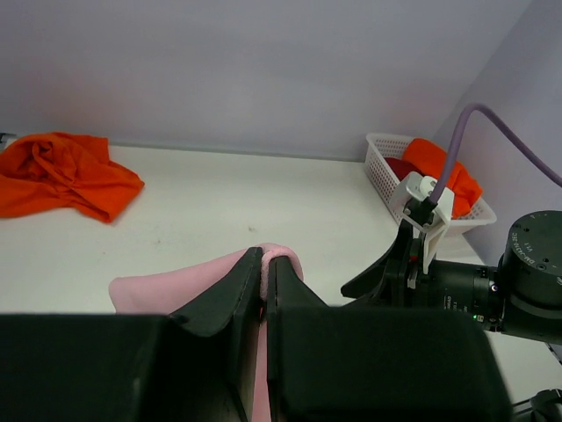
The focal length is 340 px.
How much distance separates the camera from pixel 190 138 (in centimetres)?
86.1

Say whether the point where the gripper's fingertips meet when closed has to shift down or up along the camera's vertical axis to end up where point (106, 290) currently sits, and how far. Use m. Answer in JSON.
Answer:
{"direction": "down", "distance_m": 0.104}

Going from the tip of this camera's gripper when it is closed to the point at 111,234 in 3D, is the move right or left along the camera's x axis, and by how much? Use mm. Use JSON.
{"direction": "left", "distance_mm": 301}

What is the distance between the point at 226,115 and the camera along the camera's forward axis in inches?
33.13

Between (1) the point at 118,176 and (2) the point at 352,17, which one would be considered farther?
(2) the point at 352,17

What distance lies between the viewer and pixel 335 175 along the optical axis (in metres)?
0.962

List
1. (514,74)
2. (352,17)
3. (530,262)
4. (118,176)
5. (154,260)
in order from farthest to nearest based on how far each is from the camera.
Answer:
(514,74)
(352,17)
(118,176)
(154,260)
(530,262)

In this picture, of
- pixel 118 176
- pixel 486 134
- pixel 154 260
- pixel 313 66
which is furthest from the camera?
pixel 486 134

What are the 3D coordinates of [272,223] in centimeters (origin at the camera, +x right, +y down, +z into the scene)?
(-1.1, 1.7, 76.6)

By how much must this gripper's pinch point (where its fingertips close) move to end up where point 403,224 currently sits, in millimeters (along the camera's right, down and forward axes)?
(127, -9, 180)

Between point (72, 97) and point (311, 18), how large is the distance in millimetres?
529

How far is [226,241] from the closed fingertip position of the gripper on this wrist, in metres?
0.555

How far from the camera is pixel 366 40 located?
0.794 m

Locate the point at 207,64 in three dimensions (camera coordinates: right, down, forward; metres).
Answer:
(-0.151, -0.326, 0.735)

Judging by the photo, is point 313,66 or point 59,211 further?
point 313,66

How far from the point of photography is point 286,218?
0.789 m

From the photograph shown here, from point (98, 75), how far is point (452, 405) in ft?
2.696

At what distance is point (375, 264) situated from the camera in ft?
1.194

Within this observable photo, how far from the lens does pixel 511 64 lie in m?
0.875

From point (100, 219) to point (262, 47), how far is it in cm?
48.7

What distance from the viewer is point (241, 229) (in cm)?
72.9

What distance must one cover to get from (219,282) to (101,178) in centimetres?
64.5

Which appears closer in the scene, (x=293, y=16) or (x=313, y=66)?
(x=293, y=16)

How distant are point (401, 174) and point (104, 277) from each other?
739mm

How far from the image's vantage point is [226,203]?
767mm

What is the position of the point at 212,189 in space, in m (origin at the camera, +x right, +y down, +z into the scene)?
(-0.147, -0.061, 0.783)

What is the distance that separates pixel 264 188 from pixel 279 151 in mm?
180
